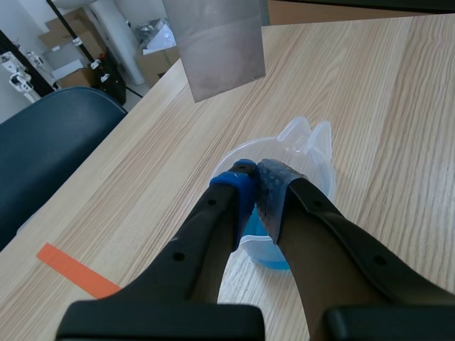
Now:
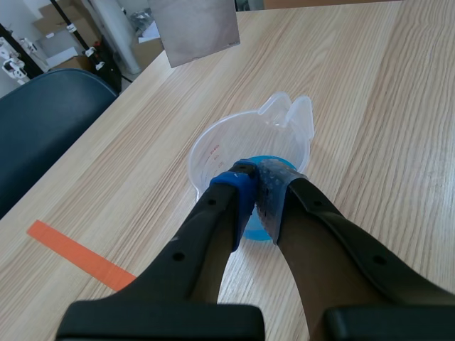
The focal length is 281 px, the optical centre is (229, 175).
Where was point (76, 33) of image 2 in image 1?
[82, 46]
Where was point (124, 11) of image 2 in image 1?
[128, 24]
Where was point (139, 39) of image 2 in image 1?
[144, 51]
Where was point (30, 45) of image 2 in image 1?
[37, 58]
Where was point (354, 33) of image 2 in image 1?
[366, 50]
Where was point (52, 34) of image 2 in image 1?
[58, 47]
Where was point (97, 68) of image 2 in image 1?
[102, 80]
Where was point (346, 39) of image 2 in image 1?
[358, 56]
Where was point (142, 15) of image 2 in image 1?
[146, 28]
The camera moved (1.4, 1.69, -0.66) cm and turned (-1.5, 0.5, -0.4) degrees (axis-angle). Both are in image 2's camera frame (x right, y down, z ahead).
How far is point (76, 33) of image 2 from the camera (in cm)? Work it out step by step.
Match in image 1: (82, 46)
Lens distortion: small
With the camera's turn undone = (82, 46) rotated by (1.5, -0.5, 0.4) degrees = (78, 35)
Disparity in x = 78 - 76 = 2 px, too small to triangulate
Estimated depth ≈ 152.7 cm
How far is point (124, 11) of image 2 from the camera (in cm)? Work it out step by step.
Match in image 1: (128, 24)
Lens distortion: small
With the camera's turn undone = (128, 24) rotated by (1.5, -0.5, 0.4) degrees = (125, 13)
Disparity in y = 13 - 11 = 2 px, too small to triangulate
Estimated depth ≈ 203.1 cm
